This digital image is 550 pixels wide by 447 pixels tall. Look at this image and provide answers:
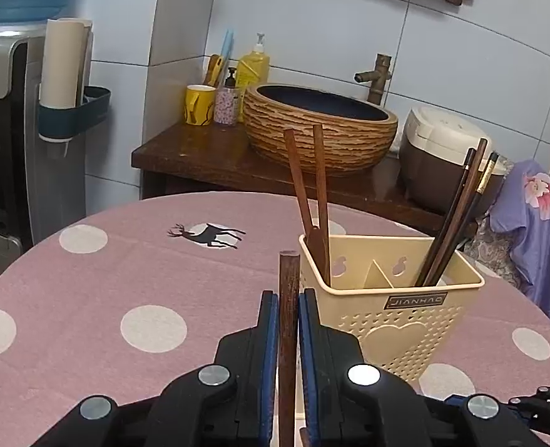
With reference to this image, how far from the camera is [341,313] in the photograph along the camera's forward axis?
24.7 centimetres

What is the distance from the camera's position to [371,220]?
701 mm

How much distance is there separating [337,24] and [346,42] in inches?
2.56

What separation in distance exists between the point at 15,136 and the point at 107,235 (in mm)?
329

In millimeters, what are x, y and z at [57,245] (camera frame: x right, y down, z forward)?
(-294, 33, 460)

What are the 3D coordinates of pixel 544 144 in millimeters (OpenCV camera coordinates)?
(963, -269, 1104)

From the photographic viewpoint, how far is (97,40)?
29.88 inches

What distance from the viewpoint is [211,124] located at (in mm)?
1074

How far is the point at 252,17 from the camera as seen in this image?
1.062m

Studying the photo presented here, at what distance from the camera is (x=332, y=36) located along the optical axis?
1060mm

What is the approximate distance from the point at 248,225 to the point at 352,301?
379mm

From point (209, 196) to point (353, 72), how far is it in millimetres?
703

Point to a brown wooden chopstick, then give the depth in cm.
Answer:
(288, 316), 11.9 cm

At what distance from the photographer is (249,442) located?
2.72 inches

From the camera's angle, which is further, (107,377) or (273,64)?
(273,64)

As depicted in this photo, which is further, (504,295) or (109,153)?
(109,153)

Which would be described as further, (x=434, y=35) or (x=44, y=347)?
(x=434, y=35)

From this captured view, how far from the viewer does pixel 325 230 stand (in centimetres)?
28.1
